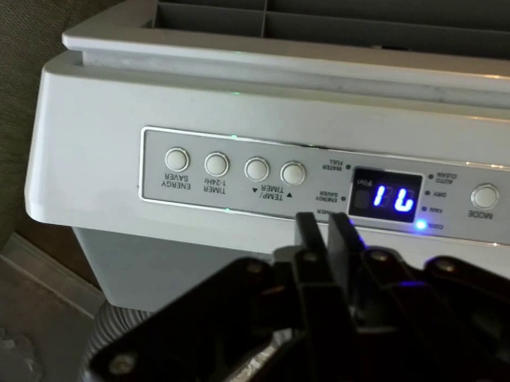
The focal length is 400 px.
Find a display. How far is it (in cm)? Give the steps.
Position in the image: (386, 190)
Endpoints: (351, 191), (418, 199)
Apparent size = √((418 - 351)² + (199 - 191)²) = 67 px
Physical size ≈ 4.0 cm
Distance from the camera = focal length × physical size / apparent size = 400 × 4.0 / 67 = 23.9 cm
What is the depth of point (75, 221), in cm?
27.5
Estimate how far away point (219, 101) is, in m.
0.246
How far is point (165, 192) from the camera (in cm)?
26.2
